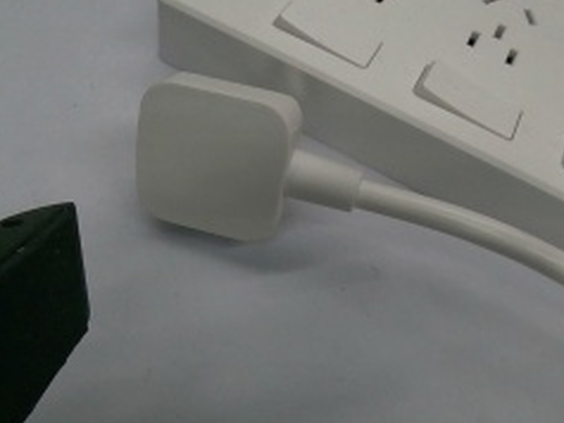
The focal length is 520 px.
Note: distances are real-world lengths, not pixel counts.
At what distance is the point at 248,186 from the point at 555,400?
9.6 cm

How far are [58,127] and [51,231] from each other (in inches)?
3.35

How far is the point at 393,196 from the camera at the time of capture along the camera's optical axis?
4.79 inches

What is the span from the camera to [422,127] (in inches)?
5.47

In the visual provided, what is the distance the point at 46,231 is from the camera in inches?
3.05

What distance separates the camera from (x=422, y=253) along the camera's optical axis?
147 millimetres

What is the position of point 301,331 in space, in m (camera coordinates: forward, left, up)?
(0.131, -0.005, -0.031)

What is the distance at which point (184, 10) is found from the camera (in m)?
0.151

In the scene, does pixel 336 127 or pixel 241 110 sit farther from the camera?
pixel 336 127

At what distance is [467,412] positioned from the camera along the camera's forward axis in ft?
0.413

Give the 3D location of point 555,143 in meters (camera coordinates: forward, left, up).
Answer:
(0.140, -0.076, 0.019)

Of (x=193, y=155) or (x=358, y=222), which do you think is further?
(x=358, y=222)

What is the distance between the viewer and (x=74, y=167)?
0.481 ft

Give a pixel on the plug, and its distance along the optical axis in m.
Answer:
(212,155), 0.122 m

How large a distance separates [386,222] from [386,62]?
0.046 metres

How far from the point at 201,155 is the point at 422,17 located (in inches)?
3.44

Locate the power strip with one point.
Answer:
(510, 84)

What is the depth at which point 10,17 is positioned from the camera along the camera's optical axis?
0.563 ft
